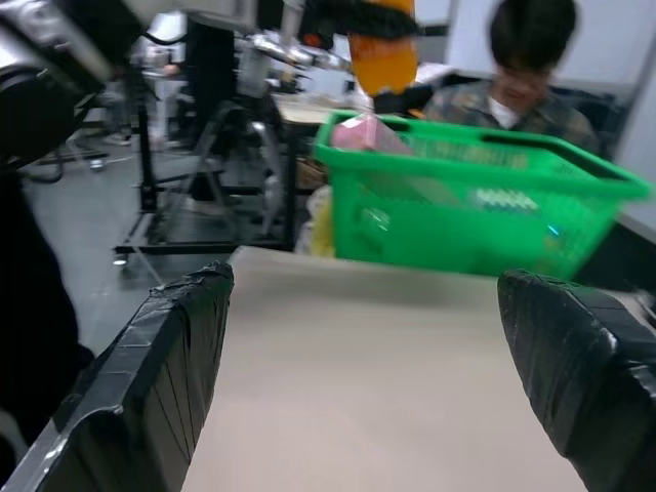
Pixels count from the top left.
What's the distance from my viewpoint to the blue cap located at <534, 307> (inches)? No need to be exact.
no blue cap in view
which one is more distant the spot at pixel <397, 147> or the spot at pixel <216, 304>
the spot at pixel <397, 147>
